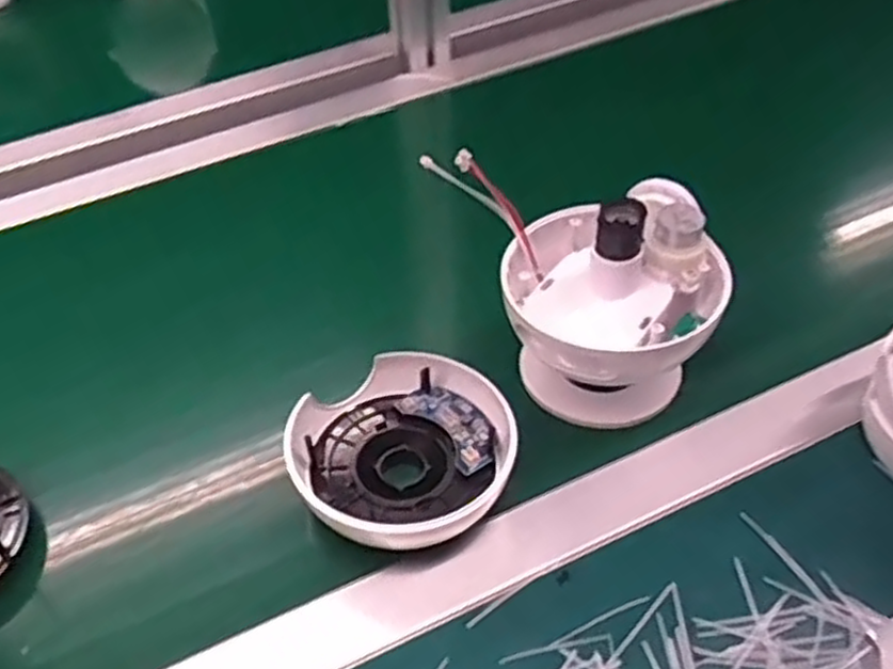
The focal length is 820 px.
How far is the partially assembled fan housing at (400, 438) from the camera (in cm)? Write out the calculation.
Opposite edges: (282, 450), (517, 450)
Physical span ≈ 12.4 cm
Apparent span = 517 − 282 = 235 px
Depth = focal length × physical span / apparent span = 820 × 12.4 / 235 = 43.3 cm
